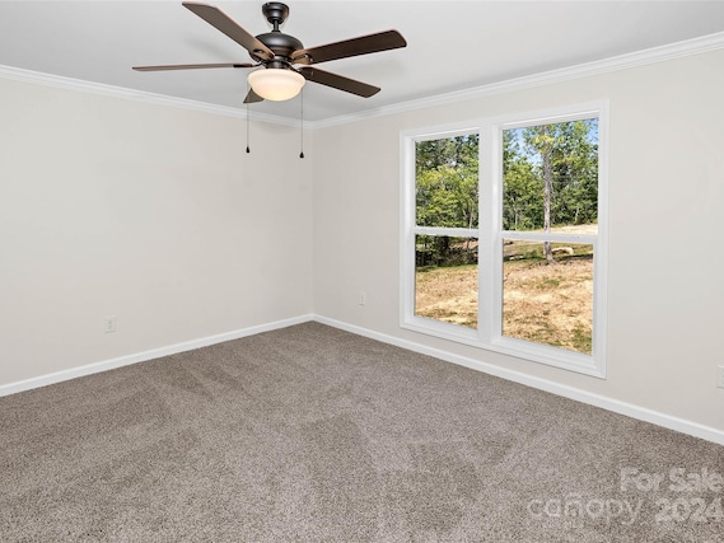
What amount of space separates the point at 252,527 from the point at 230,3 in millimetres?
2316

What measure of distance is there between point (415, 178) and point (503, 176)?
2.82 ft

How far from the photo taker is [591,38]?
2492mm

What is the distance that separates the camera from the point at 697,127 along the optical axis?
255cm

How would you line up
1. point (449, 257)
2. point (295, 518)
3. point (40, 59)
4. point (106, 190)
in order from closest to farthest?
point (295, 518) → point (40, 59) → point (106, 190) → point (449, 257)

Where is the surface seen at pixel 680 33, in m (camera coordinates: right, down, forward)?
(1.70, -1.27, 2.42)

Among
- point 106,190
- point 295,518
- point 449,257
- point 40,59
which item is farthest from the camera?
point 449,257

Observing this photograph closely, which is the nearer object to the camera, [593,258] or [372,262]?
[593,258]

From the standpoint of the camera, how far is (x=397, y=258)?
4.22 m

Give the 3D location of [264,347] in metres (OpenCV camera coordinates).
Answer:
(-0.94, 0.73, 4.15)

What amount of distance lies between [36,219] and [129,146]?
2.96 ft

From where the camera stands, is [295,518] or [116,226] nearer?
[295,518]

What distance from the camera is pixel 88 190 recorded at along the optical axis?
11.0 ft

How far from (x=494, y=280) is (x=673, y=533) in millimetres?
2002

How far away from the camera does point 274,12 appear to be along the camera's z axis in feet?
6.53

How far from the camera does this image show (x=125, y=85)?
3.36 m

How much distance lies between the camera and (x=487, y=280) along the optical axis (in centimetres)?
358

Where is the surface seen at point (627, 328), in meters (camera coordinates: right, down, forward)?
(1.70, 0.37, 2.88)

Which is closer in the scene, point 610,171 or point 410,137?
point 610,171

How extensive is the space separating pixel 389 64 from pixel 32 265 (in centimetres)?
292

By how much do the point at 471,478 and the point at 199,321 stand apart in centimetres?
293

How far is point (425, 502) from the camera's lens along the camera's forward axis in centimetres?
200

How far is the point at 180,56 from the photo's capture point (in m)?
2.69
